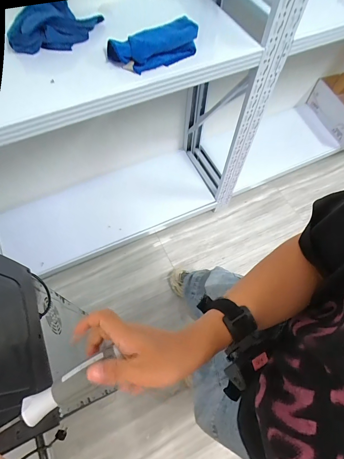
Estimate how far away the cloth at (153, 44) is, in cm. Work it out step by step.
Edges: (107, 58), (198, 29)
True size ~ 24.7 cm
Apparent size = sqrt((198 - 107)**2 + (58 - 29)**2) = 96 px
Focal length ~ 270 px
Distance from the camera = focal length * true size / apparent size = 270 * 24.7 / 96 = 69.5 cm
